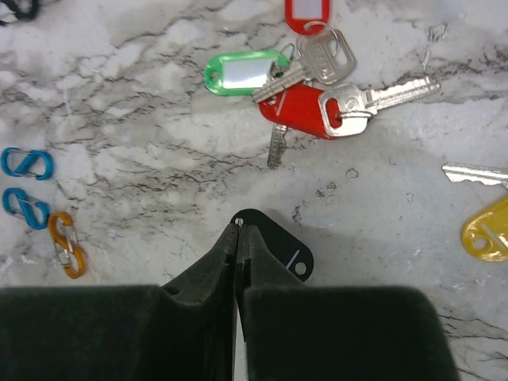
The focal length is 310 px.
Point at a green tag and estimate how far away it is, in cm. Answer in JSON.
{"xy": [232, 73], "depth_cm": 17.0}
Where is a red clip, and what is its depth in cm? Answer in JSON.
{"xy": [302, 12], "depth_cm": 15.0}
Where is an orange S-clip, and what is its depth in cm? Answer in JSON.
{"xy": [60, 240], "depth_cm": 23.0}
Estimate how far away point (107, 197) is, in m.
0.214
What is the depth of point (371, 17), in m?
0.145
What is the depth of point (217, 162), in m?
0.181
